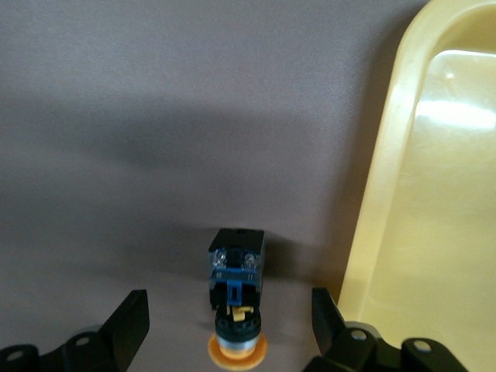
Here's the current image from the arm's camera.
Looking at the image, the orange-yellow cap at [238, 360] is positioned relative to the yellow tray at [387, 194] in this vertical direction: down.
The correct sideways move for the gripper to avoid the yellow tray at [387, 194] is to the left.
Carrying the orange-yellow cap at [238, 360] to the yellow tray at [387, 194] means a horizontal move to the right in the frame.
